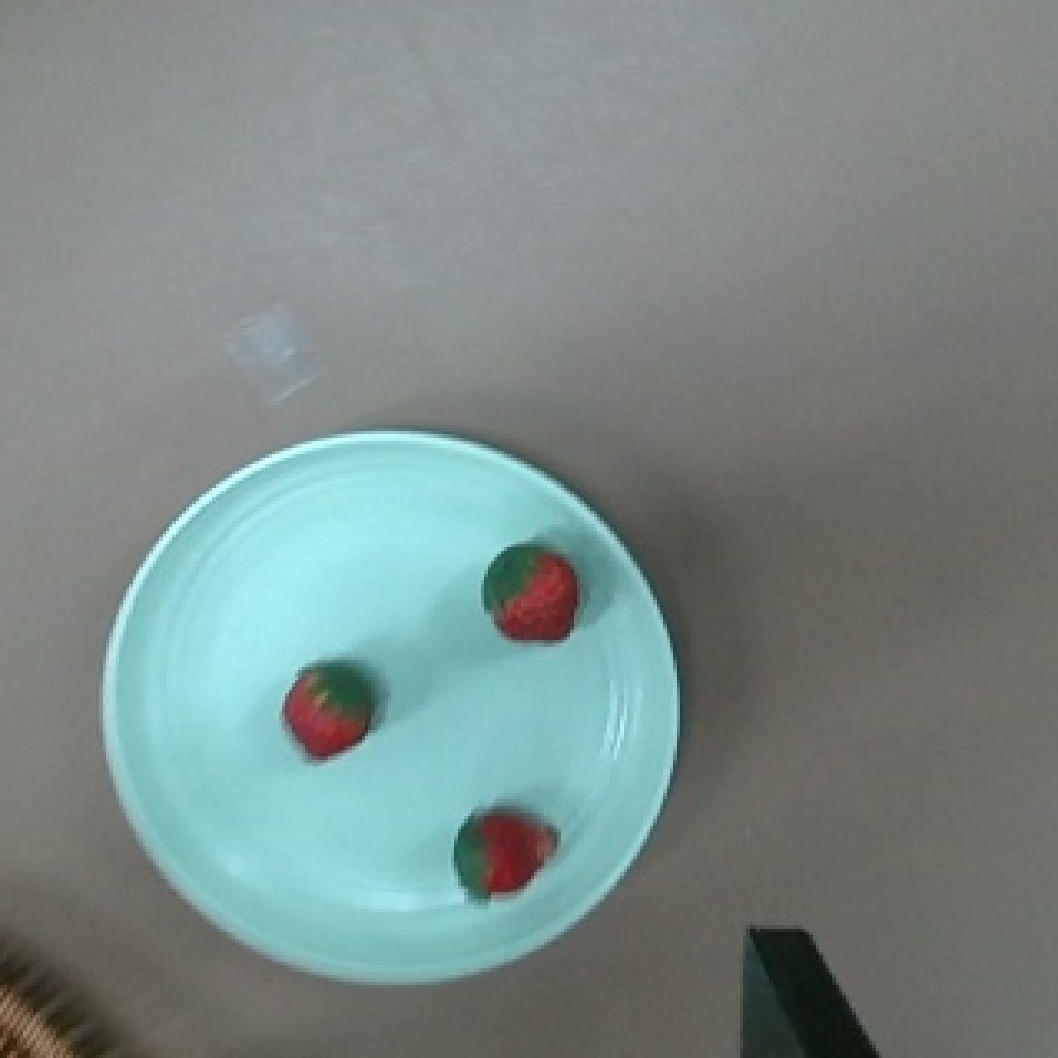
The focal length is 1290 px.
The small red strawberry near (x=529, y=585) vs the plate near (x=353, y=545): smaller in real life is the small red strawberry.
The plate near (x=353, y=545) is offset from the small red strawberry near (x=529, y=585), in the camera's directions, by 6.0 cm to the left, 1.1 cm up and 3.1 cm forward.
